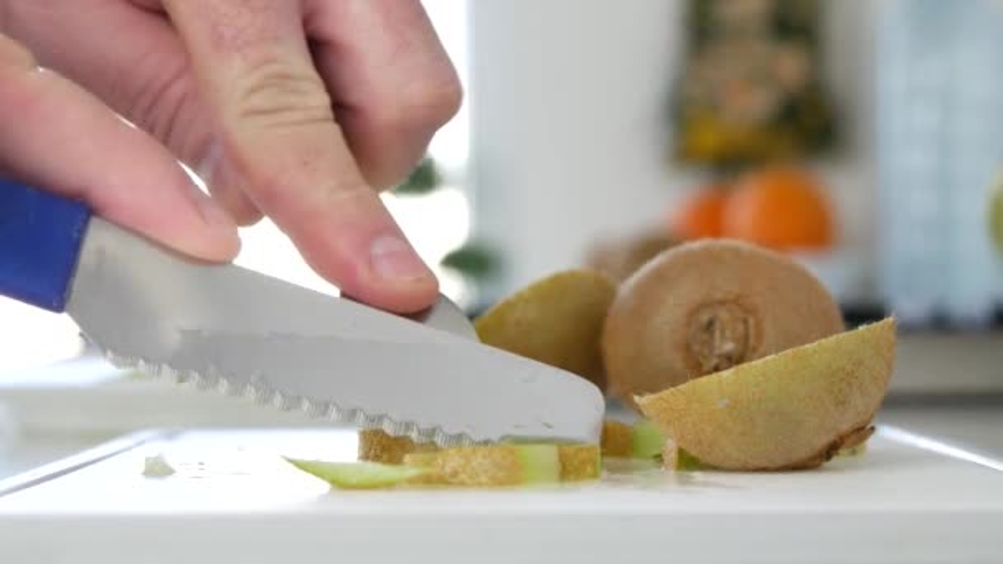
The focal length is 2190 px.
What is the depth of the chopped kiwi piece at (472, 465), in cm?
42.8
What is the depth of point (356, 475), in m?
0.424
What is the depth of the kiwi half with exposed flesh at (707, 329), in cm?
48.2
